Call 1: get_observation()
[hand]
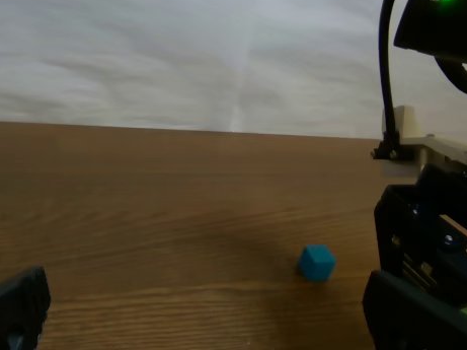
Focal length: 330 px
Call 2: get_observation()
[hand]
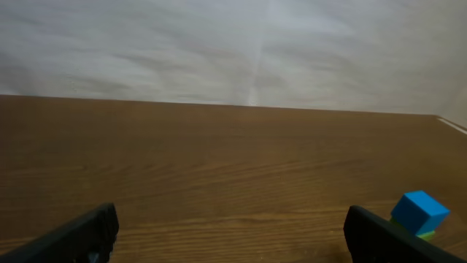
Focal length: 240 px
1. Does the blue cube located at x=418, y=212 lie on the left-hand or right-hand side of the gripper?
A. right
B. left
A
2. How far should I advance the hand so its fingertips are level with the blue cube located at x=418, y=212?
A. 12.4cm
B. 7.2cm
A
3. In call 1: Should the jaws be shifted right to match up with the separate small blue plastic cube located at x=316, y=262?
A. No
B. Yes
B
